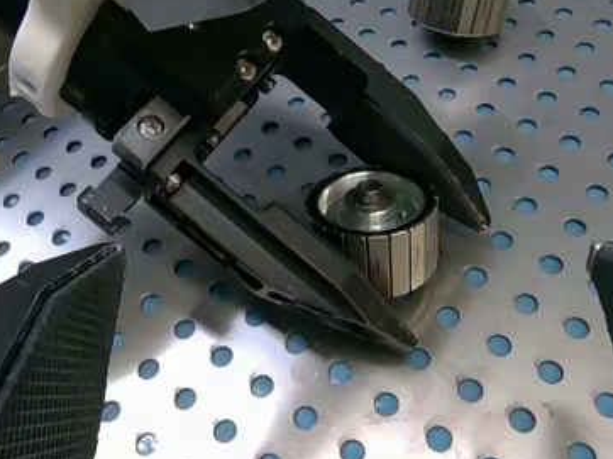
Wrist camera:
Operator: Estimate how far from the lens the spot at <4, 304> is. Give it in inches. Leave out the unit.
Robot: 3.0
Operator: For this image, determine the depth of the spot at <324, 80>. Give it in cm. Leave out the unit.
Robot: 19.0
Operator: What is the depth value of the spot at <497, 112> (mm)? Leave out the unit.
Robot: 233
